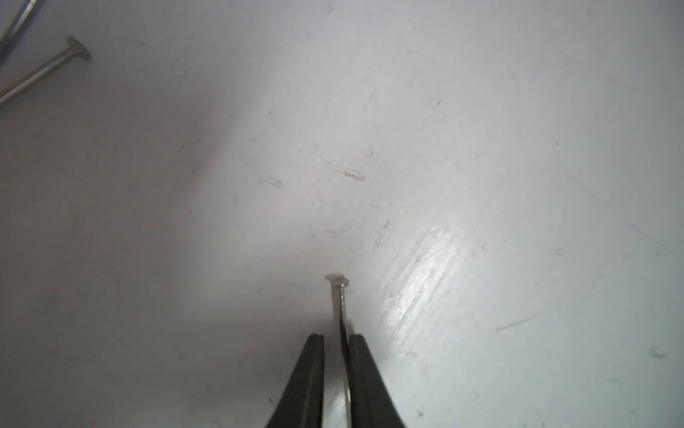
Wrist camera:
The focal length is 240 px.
The nail located at <343, 328> is how far from the camera (cm)? No need to be exact. Answer: about 8 cm
Any idea how far the surface at <507, 162> is from the surface at <312, 353> (cm)? No need to be exact. Answer: about 9 cm
From this vantage point, how far off is the surface at <616, 131> (cm)? No need to be exact. Answer: about 9 cm
How far does the surface at <76, 109> lie from the point of view of this shot (cm)? No need to be exact. Answer: about 8 cm
Quick one: depth of the surface at <507, 162> (cm)? No need to be exact. Answer: about 8 cm
I'd like to know the distance between the nail located at <343, 328> and the surface at <556, 373>. In cm, please. No need to be exact. Answer: about 8 cm
Depth estimate for the surface at <125, 311>, please. In cm, please. No need to be exact. Answer: about 8 cm
How far into the scene is the surface at <312, 353>, counting from the camera (cm)? No need to be exact. Answer: about 7 cm
